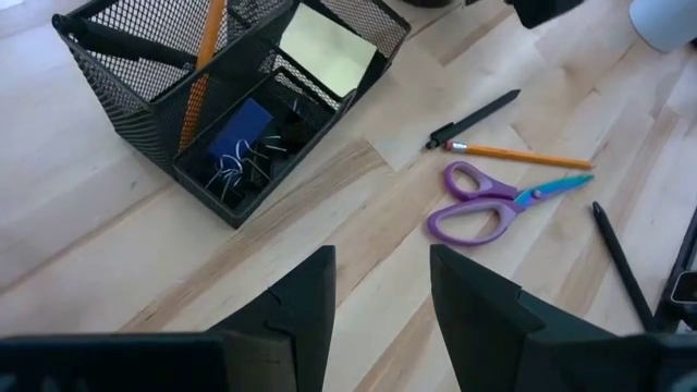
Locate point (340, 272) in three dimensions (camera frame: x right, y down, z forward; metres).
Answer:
(-0.008, 0.053, 0.256)

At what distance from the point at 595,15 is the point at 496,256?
0.402 meters

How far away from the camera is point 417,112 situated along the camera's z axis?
0.325 m

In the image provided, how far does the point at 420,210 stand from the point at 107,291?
0.738ft

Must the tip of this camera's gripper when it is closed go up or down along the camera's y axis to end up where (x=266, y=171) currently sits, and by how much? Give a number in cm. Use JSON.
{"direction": "up", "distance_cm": 3.8}

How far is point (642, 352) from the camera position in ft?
0.121

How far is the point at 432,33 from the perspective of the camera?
363mm

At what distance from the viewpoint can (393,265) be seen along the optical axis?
10.67 inches

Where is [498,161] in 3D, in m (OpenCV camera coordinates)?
(0.141, -0.036, 0.338)

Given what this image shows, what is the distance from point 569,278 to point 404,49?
265 millimetres

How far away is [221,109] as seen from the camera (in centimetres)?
21.8

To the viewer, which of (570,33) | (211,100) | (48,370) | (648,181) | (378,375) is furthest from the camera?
(570,33)

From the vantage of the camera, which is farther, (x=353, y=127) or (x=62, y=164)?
(x=353, y=127)

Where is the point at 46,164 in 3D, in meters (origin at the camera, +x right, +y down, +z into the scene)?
(-0.191, -0.021, 0.218)

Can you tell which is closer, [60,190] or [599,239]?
[60,190]

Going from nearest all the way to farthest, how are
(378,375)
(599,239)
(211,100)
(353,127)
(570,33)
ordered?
(211,100) < (378,375) < (353,127) < (599,239) < (570,33)

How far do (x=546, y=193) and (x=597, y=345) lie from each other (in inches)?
13.00

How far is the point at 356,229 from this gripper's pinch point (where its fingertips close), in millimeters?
161

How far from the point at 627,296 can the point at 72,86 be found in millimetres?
497

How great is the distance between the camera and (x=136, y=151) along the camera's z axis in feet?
0.776

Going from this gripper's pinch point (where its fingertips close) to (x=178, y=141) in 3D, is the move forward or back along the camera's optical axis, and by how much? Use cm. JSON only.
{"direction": "forward", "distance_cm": 9.0}

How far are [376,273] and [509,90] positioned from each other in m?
0.244

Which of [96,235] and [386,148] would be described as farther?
[386,148]

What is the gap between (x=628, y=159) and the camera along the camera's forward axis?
40.2cm

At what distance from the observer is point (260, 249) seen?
24.3 centimetres

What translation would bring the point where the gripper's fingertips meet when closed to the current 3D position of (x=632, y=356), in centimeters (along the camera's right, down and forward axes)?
(2.0, -0.2, -7.2)

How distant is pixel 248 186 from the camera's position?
239 mm
